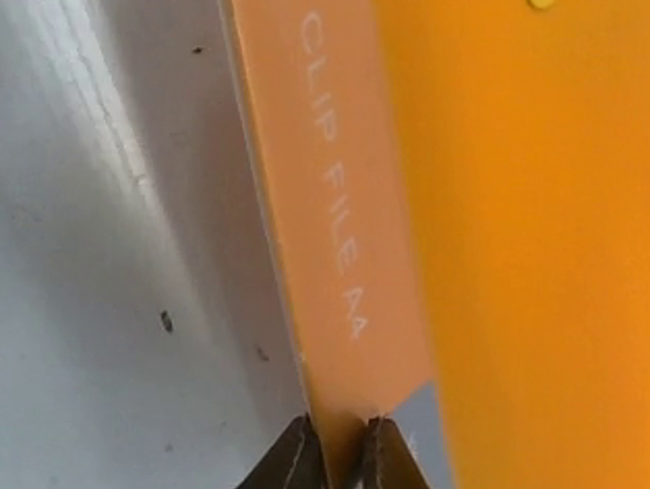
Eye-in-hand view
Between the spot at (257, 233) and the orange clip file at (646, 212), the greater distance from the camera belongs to the orange clip file at (646, 212).
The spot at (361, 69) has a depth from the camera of 14.0cm.
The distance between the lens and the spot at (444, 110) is 16.2cm.
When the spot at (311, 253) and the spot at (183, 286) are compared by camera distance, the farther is the spot at (183, 286).
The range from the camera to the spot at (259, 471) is 11.2cm.
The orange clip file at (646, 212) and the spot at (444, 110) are 6.6cm apart.
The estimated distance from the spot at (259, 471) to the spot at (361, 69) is 6.9cm.
